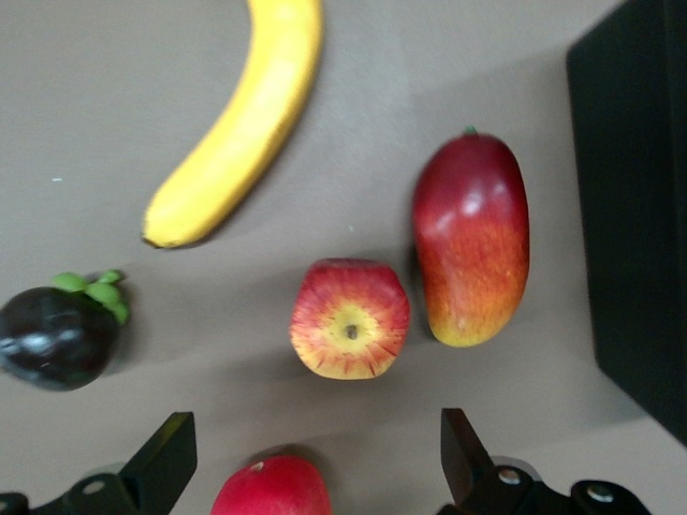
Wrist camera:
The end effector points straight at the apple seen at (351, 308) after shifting 1.3 cm right and 3.5 cm up.
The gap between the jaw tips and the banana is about 13.7 cm.
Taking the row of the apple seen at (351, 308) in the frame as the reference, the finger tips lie below it.
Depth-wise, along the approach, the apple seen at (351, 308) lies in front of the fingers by 4.8 cm.
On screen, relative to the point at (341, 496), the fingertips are higher.
